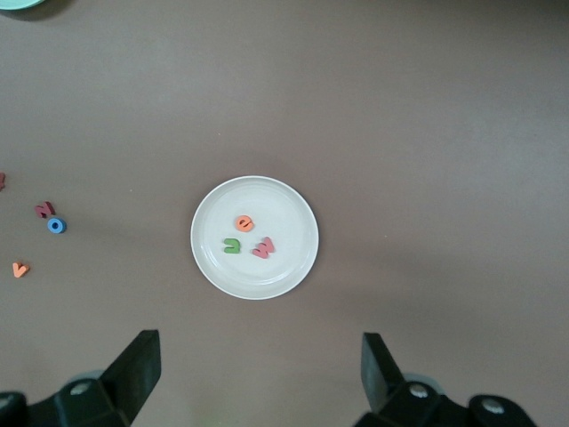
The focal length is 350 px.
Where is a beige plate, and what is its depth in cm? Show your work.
Location: (286, 272)
Edge pixels: (190, 237), (318, 237)
Size in the image = 318 - 190 = 128 px
Actual size: about 20.0 cm
Distance from the camera = focal length * actual size / size in the image = 350 * 20.0 / 128 = 54.7 cm
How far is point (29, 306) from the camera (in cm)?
59.5
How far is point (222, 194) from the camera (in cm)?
53.5
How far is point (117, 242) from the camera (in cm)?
56.9
